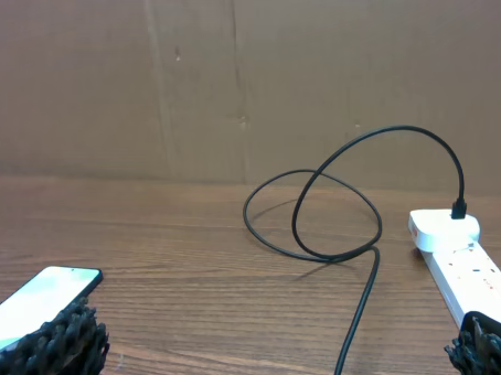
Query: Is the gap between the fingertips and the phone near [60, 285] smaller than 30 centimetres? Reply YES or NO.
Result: NO
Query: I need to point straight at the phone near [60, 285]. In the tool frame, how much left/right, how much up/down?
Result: left by 24.9 centimetres, down by 17.8 centimetres
